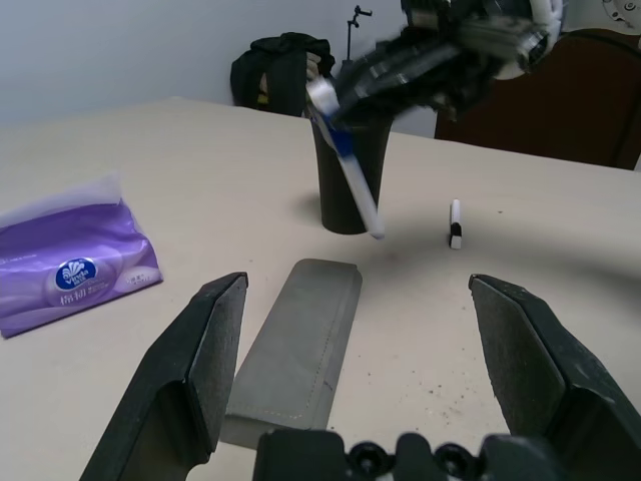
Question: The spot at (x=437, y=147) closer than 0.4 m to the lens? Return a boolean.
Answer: false

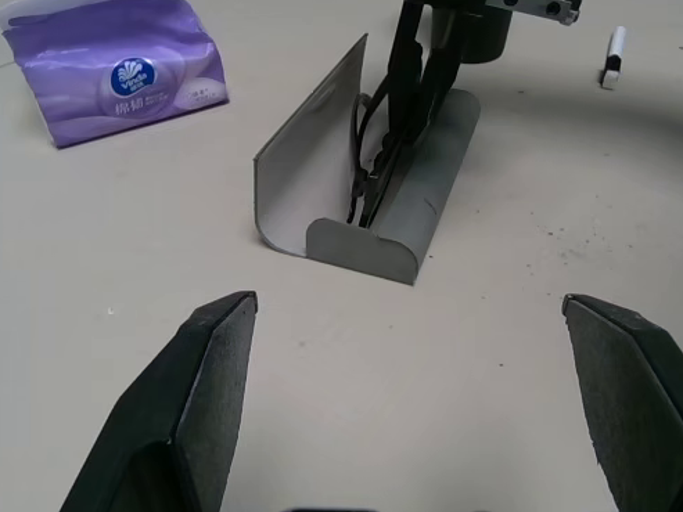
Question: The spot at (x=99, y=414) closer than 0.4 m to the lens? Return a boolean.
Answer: true

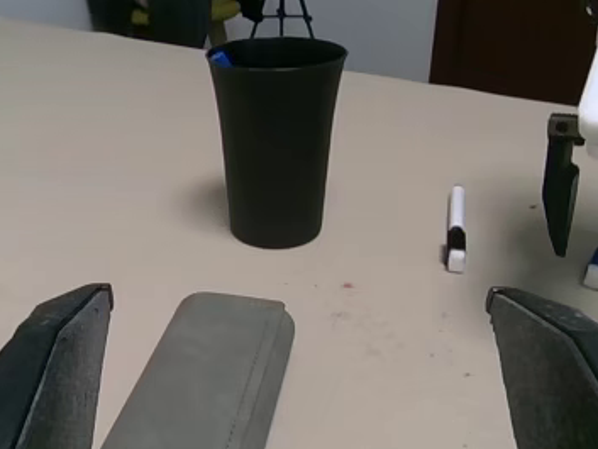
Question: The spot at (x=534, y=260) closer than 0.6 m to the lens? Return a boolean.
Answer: true

